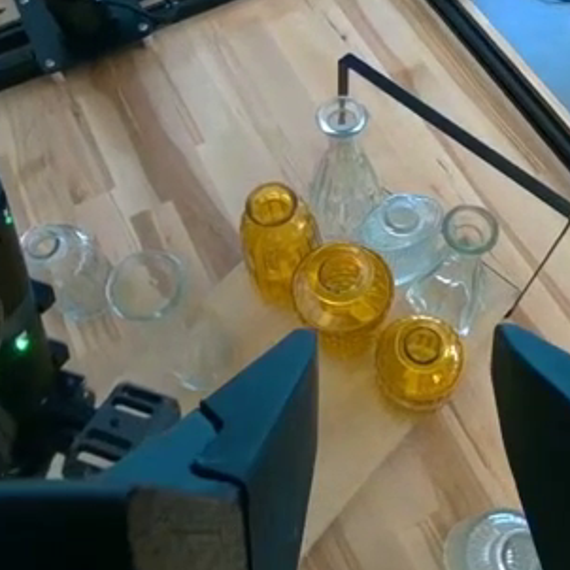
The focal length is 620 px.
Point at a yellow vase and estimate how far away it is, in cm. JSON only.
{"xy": [282, 236], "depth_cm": 43.2}
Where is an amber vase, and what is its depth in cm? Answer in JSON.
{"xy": [344, 276], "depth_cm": 41.9}
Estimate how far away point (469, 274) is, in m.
0.431
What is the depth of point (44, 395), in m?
0.306
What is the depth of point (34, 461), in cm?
29.8
